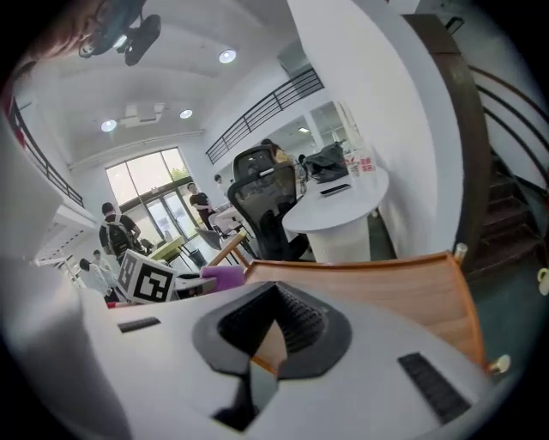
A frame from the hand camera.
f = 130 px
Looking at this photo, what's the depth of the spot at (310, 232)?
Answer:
16.1 inches.
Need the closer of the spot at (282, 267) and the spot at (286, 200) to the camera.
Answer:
The spot at (282, 267).
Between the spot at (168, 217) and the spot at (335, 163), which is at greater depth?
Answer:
The spot at (168, 217).
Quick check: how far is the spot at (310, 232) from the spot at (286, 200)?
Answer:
21.9 inches.
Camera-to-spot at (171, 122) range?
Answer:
148.7 inches.
